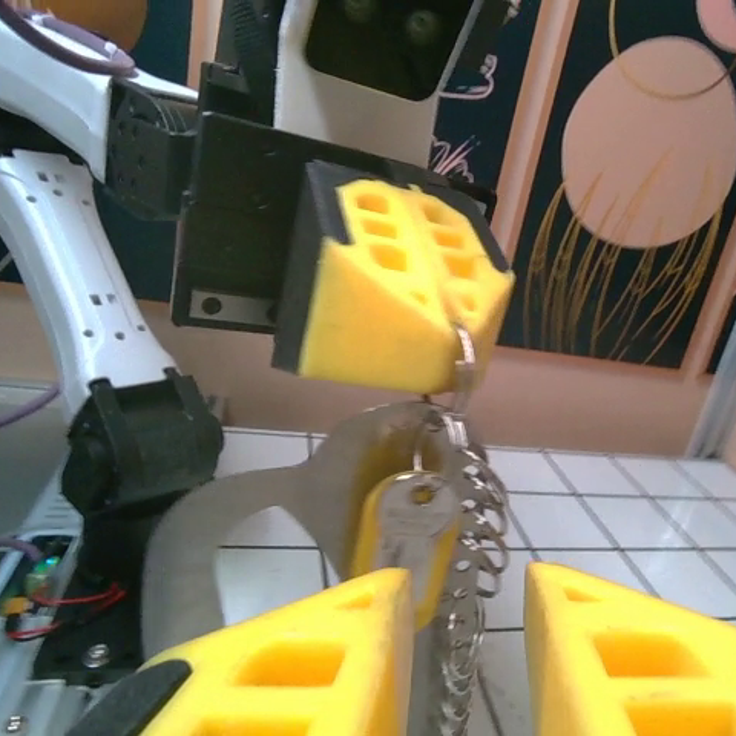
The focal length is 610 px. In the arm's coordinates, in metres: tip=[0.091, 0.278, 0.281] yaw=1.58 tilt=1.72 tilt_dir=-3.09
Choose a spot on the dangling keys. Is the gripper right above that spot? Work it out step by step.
Dangling keys: at (410, 529)
Where the gripper would land: below the image
Gap right in the image ≈ -0.010 m
Gap up in the image ≈ 0.035 m
Image right, in the arm's axes = (cos(yaw), sin(yaw)) = (cos(1.58), sin(1.58)) = (-0.009, 1.000)
Image up, in the arm's axes = (-sin(yaw), cos(yaw)) = (-1.000, -0.009)
Move = gap right × image right + gap up × image up = -0.010 × (-0.009, 1.000) + 0.035 × (-1.000, -0.009) = (-0.035, -0.010) m
Goal = tip + move = (0.091, 0.278) + (-0.035, -0.010) = (0.056, 0.268) m
Length of the move = √((-0.035)² + (-0.010)²) = 0.036 m
Lined up (within 0.02 m)? 0.036 ≥ 0.02, so no
